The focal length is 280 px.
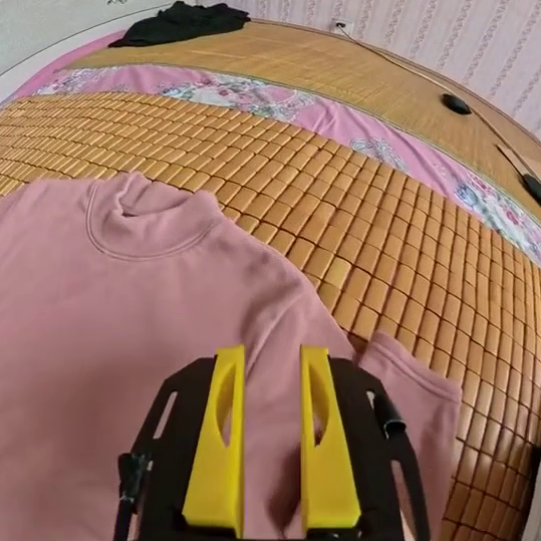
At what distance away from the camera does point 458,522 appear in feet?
0.495

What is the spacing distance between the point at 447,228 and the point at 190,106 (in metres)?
0.463

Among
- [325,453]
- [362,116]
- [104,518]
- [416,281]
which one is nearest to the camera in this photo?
[325,453]

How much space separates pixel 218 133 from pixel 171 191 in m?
0.167

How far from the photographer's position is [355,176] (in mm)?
389

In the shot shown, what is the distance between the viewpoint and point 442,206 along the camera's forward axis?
380 millimetres

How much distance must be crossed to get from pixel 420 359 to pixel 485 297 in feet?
0.497

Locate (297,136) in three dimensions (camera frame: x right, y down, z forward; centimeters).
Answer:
(4.0, -21.1, 42.4)

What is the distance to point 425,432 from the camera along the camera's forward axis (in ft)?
0.618

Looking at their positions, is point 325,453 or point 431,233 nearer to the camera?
point 325,453

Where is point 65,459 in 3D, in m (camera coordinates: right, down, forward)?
(-0.168, 0.137, 0.153)

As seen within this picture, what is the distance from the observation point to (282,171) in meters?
0.369

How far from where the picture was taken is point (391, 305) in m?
0.271

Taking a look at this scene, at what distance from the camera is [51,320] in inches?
8.54

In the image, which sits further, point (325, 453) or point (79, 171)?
point (79, 171)

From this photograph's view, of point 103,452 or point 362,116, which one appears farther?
point 362,116

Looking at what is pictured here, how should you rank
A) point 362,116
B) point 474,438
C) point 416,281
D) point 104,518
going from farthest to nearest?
point 362,116 → point 416,281 → point 474,438 → point 104,518

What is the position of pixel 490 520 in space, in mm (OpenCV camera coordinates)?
(228, 229, 149)

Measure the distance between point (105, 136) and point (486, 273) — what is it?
24.08 inches

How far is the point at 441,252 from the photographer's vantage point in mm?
326

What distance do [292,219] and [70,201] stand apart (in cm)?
26.8

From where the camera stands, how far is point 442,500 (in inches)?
6.39

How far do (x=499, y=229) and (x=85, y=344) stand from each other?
1.913ft
